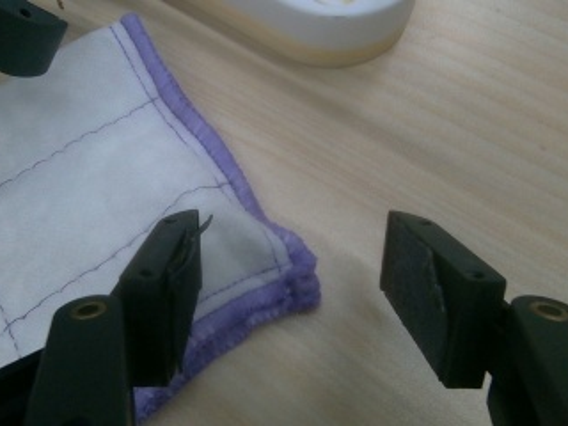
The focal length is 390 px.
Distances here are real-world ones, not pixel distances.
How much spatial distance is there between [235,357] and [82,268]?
0.194 ft

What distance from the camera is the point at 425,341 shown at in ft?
0.264

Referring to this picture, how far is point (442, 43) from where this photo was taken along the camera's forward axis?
0.523ft

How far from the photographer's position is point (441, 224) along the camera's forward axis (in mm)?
133

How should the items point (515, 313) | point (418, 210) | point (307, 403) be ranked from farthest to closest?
point (418, 210) → point (307, 403) → point (515, 313)

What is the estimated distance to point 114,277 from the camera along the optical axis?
0.399ft

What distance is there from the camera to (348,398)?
114 mm

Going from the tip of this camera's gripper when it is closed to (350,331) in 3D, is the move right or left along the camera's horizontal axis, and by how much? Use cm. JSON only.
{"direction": "right", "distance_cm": 2.0}

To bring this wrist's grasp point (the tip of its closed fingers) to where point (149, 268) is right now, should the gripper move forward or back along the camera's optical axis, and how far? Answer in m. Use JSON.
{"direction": "back", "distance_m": 0.044}

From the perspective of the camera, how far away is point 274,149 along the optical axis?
14.2 centimetres

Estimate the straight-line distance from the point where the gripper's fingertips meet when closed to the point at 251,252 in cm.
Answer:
1.3

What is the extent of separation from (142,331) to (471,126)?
0.438 ft

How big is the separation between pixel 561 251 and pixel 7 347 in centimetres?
18.0

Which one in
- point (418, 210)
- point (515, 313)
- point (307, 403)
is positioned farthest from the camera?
point (418, 210)

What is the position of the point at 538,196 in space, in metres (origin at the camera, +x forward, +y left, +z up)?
(0.137, -0.087, 0.006)

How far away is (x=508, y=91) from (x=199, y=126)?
0.118 meters

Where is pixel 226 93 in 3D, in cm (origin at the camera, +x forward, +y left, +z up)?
(15.0, 2.3, 4.7)

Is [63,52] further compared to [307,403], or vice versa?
[63,52]

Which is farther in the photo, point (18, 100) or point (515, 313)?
point (18, 100)

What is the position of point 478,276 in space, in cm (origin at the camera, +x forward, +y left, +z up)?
(7.0, -3.4, -1.1)

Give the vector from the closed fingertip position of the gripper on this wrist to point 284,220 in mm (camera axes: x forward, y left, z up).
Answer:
(20, 1, 4)

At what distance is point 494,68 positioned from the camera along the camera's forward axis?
0.155 metres

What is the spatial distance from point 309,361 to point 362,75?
108 mm

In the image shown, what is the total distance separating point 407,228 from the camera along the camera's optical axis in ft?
0.289

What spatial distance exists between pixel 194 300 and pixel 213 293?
0.032 metres

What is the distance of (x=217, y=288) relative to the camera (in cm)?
11.6

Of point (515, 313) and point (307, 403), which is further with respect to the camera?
point (307, 403)
